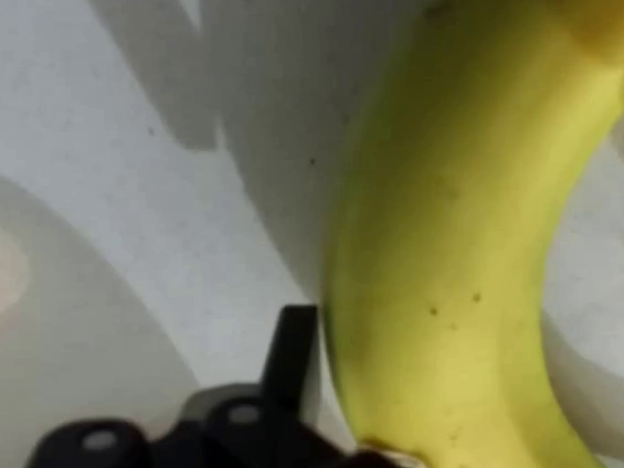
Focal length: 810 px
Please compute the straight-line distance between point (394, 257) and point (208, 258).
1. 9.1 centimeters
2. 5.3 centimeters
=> 2
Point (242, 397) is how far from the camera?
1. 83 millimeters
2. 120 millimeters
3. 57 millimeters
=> 2
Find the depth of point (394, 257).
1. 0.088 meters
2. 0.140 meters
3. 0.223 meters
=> 2
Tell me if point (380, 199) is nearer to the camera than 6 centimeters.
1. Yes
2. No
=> 2
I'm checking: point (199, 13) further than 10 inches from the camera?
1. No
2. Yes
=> 1
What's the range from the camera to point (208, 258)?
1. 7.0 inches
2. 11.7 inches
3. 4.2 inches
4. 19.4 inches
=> 1
